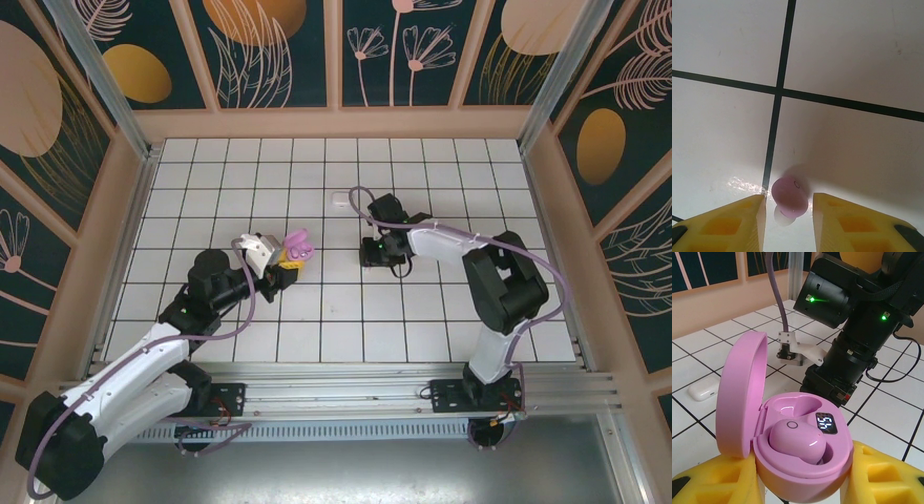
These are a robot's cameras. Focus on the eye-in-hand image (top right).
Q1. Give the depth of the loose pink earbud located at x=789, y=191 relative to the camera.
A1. 10.7 centimetres

